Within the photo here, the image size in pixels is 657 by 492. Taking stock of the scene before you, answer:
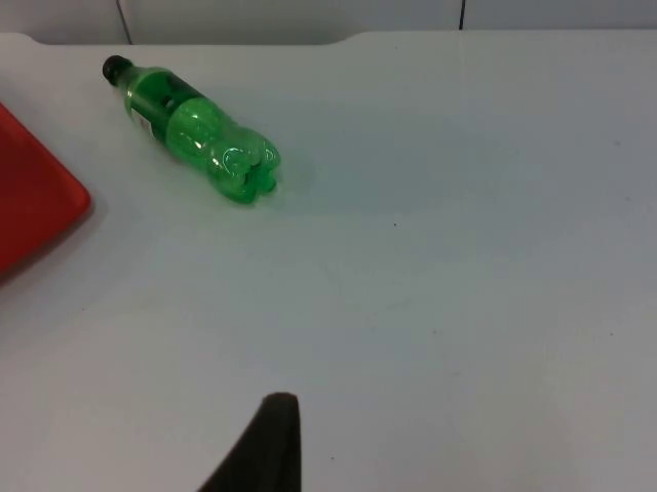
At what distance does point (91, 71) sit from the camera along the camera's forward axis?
0.703 meters

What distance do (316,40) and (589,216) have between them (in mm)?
397

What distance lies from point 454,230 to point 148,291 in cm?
25.5

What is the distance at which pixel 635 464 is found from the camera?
0.391 m

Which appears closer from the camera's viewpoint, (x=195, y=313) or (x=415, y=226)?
(x=195, y=313)

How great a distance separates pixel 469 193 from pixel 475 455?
24.1 cm

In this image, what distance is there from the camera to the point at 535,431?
408 mm

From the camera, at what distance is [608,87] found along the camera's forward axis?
0.639m

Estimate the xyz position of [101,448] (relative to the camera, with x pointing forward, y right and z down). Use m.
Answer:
(0.415, -0.149, 0.122)

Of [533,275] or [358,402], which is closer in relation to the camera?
[358,402]

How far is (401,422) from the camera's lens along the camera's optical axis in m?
0.416

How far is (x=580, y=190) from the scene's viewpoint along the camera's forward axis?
0.548 m

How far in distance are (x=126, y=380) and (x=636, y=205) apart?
0.433m

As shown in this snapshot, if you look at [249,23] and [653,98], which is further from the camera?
[249,23]

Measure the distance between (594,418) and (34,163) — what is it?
0.524m

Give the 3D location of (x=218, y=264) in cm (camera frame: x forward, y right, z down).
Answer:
(51.3, -8.9, 0.1)

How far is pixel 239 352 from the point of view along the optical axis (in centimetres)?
45.7

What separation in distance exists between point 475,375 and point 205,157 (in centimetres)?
28.6

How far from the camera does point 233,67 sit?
69.6cm

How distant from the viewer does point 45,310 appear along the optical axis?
49.1cm

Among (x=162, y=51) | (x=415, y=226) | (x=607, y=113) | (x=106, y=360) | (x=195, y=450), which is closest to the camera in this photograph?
(x=195, y=450)

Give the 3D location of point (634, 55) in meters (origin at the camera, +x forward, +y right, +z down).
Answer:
(0.673, 0.328, -0.222)

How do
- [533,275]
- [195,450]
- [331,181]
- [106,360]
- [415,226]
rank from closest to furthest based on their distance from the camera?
1. [195,450]
2. [106,360]
3. [533,275]
4. [415,226]
5. [331,181]
